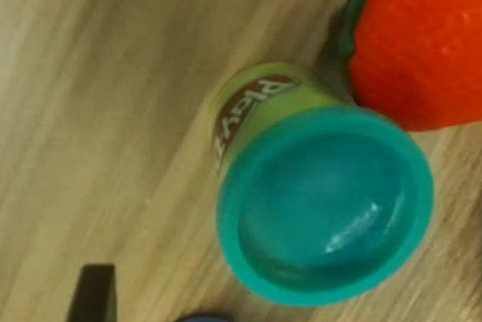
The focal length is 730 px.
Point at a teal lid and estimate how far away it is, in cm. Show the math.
Location: (324, 208)
Edge pixels: (231, 268), (415, 145)
Size in the image = sqrt((415 - 231)**2 + (268 - 145)**2) = 221 px
Real size ~ 5.0 cm
Depth = focal length * real size / size in the image = 730 * 5.0 / 221 = 16.5 cm
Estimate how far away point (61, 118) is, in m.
0.205
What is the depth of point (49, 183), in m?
0.215
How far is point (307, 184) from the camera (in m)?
0.168
